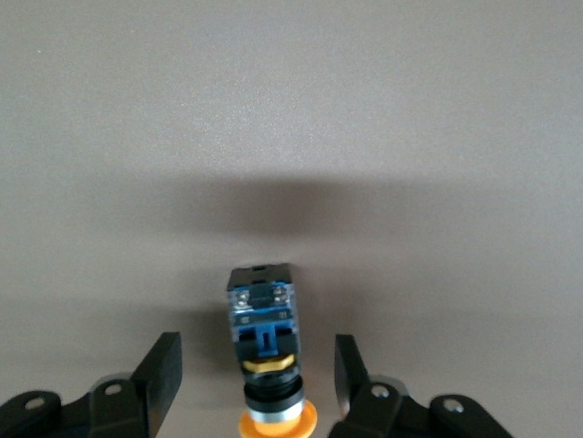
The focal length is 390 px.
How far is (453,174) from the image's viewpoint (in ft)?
0.64

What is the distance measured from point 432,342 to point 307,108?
13.8cm

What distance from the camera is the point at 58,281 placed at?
7.84 inches

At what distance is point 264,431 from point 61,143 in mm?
174

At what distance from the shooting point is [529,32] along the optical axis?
0.18 metres

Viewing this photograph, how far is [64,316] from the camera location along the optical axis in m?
0.20

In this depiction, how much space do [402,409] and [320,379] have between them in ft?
0.34

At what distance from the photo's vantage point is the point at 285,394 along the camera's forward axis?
182 millimetres

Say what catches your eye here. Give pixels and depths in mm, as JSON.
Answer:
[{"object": "button", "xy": [262, 355], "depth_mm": 175}]

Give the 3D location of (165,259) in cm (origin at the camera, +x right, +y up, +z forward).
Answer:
(-6.5, -2.1, 19.8)

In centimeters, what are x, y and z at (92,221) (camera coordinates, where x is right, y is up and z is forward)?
(-10.2, -0.2, 19.5)

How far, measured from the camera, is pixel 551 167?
0.635 feet

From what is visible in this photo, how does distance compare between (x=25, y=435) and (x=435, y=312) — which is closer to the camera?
(x=25, y=435)

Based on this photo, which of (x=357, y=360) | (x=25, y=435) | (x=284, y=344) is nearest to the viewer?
(x=25, y=435)

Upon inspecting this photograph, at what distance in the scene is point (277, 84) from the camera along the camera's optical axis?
18.7 cm

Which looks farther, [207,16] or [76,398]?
[76,398]

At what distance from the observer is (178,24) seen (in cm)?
18.2

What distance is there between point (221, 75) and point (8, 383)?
201 mm
